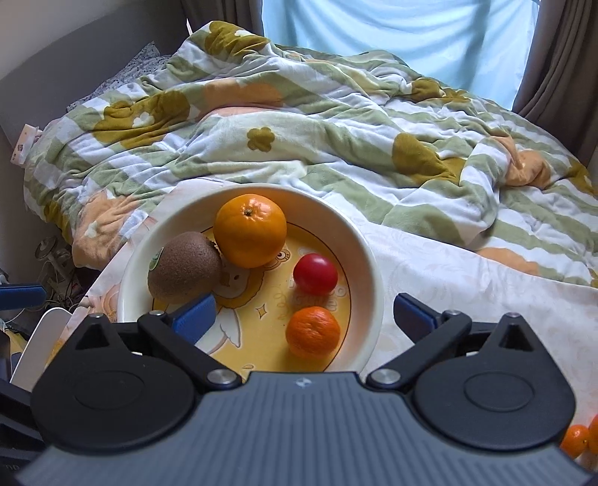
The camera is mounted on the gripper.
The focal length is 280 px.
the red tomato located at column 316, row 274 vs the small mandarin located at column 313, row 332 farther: The red tomato
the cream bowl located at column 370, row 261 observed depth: 191 mm
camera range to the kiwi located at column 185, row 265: 182 mm
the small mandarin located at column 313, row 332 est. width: 35 mm
